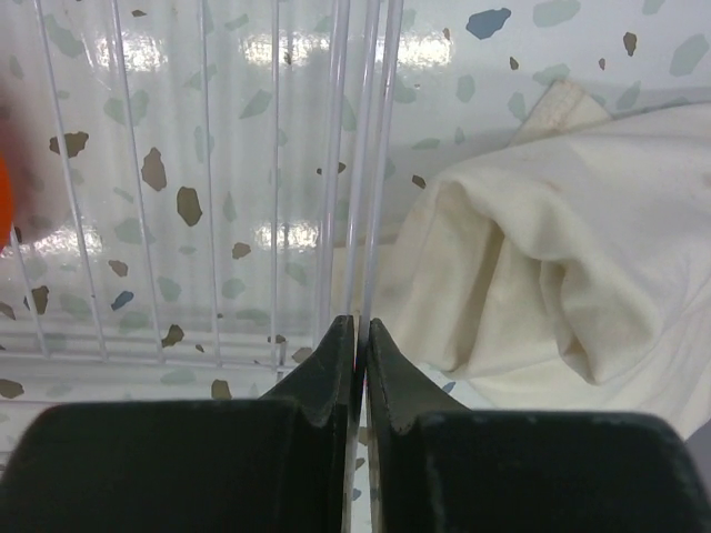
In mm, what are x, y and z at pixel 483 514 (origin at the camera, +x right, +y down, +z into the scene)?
(8, 16, 29)

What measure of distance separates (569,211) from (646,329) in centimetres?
4.6

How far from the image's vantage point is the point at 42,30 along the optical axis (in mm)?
185

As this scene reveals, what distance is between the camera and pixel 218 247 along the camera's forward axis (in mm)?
232

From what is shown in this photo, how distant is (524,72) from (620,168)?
0.072 metres

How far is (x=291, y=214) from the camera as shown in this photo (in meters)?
0.227

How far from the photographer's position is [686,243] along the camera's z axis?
0.491 feet

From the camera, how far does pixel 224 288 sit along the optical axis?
0.243m

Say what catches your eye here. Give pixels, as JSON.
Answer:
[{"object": "cream cloth", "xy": [533, 267]}]

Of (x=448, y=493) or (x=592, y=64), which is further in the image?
(x=592, y=64)

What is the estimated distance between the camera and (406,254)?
6.41 inches

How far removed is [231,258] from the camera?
235 millimetres

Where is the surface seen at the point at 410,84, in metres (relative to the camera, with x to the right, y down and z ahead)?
(0.022, -0.088, 0.204)

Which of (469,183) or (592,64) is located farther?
(592,64)

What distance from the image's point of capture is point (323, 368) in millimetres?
98

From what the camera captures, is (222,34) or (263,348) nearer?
(222,34)

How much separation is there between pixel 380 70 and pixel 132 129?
11.9 cm

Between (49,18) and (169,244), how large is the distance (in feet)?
0.359
